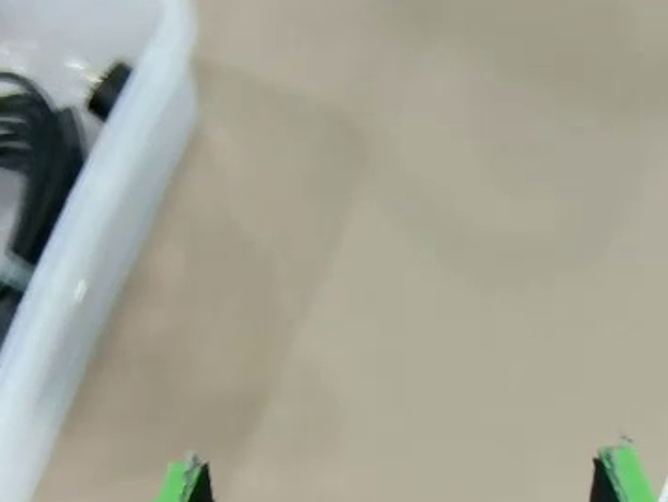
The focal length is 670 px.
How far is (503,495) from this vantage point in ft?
1.149

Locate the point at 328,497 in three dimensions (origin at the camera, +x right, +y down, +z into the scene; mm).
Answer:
(-5, 136, 357)

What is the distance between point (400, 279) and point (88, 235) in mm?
176

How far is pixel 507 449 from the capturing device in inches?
14.04

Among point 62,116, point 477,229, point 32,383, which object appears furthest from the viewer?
point 477,229

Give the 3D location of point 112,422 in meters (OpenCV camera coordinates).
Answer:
(-0.132, 0.099, 0.376)

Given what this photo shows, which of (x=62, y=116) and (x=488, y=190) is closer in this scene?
(x=62, y=116)

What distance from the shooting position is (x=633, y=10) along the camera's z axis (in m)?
0.422

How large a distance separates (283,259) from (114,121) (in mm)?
134

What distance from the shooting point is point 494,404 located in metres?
0.363

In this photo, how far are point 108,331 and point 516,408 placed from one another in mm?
243

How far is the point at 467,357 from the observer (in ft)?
1.217

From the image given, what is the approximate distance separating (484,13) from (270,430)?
29.9 cm

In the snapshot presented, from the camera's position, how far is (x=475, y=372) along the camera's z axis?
0.369 metres

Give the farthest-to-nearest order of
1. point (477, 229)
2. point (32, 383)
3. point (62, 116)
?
point (477, 229) > point (62, 116) > point (32, 383)

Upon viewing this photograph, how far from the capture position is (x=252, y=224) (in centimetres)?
39.9

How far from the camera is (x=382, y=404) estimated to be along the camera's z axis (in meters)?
0.368

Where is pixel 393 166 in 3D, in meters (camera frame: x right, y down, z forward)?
(0.035, -0.051, 0.402)

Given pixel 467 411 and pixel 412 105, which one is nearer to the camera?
pixel 467 411

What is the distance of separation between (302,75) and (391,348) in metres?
0.182

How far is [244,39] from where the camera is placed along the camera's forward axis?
0.432m

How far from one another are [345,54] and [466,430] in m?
0.245

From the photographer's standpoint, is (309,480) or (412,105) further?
(412,105)
